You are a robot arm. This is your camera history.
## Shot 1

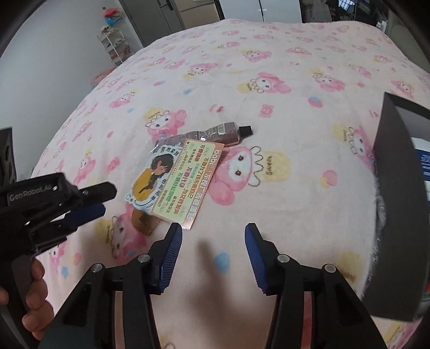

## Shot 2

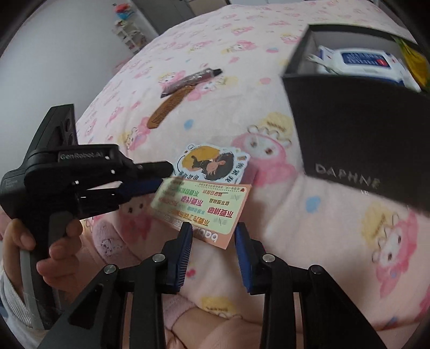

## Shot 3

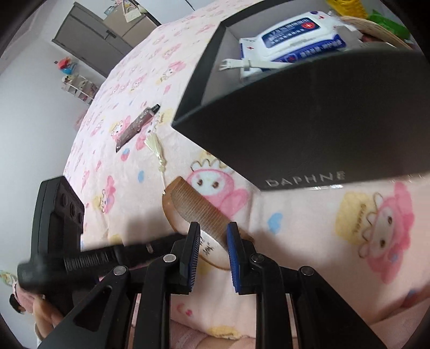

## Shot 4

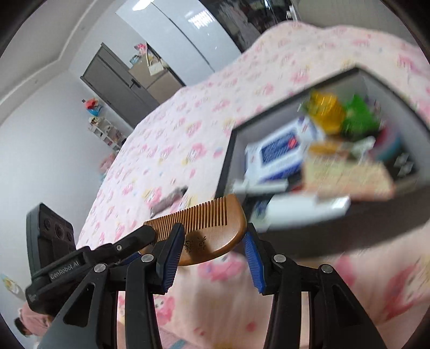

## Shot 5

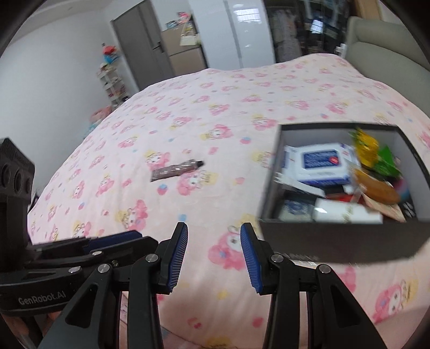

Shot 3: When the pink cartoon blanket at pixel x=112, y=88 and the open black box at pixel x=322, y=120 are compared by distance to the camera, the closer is the open black box.
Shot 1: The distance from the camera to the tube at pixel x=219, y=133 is 20.8 centimeters.
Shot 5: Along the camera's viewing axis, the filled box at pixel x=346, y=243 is 14.1 centimeters out.
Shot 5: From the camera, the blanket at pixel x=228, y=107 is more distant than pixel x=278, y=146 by 31.9 centimeters.
